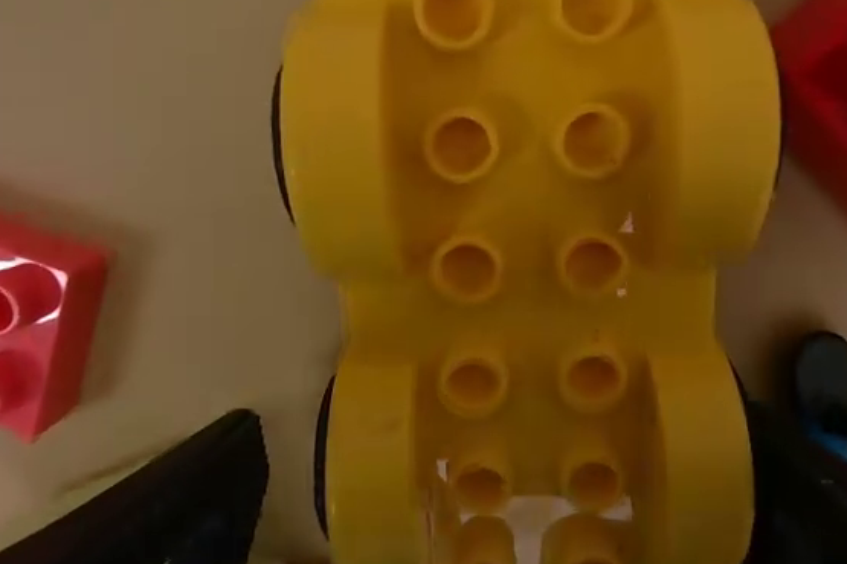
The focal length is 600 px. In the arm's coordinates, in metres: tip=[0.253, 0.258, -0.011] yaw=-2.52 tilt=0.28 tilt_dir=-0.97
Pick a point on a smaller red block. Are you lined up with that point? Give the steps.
Smaller red block: pixel (38, 325)
Where the gripper would land: (495, 439)
Offset right in the picture ≈ -0.076 m
Offset up in the picture ≈ 0.018 m
Picture right, in the arm's axes = (cos(yaw), sin(yaw)) = (cos(-2.52), sin(-2.52)) = (-0.813, -0.582)
Picture up, in the arm's axes = (-sin(yaw), cos(yaw)) = (0.582, -0.813)
Move = offset right × picture right + offset up × picture up = -0.076 × (-0.813, -0.582) + 0.018 × (0.582, -0.813) = (0.072, 0.030) m
Goal = tip + move = (0.253, 0.258) + (0.072, 0.030) = (0.325, 0.288) m
Length of the move = √(0.072² + 0.030²) = 0.078 m
Lined up (within 0.02 m)? 0.078 ≥ 0.02, so no
